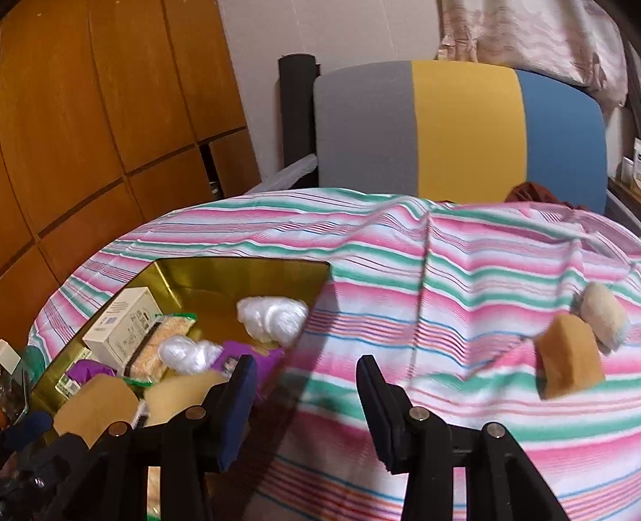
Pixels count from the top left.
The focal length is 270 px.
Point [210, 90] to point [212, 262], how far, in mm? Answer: 1121
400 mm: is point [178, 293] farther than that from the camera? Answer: no
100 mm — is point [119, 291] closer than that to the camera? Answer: no
